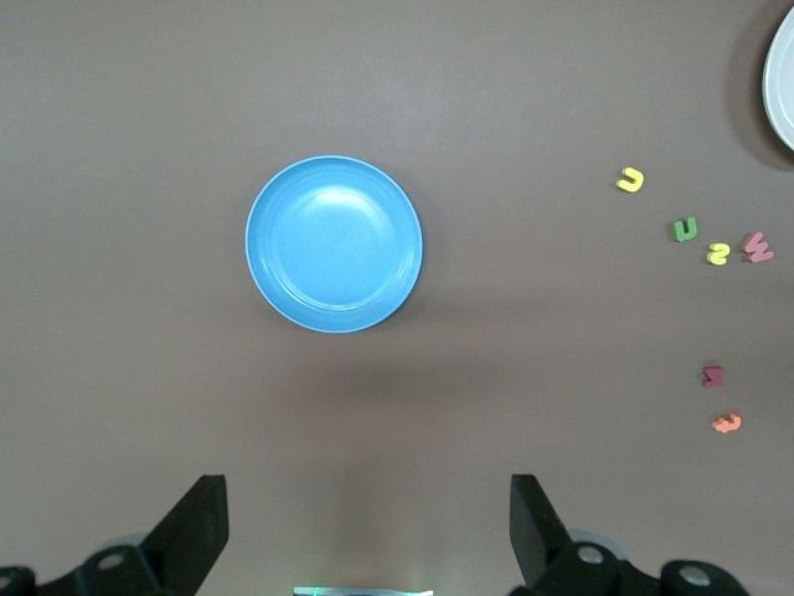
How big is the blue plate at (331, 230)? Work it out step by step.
Physical size ≈ 19.6 cm
Edge pixels: (334, 155), (334, 332)
Size in the image = 332 − 155 = 177 px
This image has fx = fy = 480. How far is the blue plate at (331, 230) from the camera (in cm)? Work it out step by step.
Distance from the camera = focal length × physical size / size in the image = 480 × 19.6 / 177 = 53.2 cm
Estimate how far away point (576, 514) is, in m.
0.631
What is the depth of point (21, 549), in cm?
65.3
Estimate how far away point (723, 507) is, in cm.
62.6
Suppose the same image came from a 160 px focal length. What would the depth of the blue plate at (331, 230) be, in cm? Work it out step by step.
Distance from the camera = focal length × physical size / size in the image = 160 × 19.6 / 177 = 17.7 cm
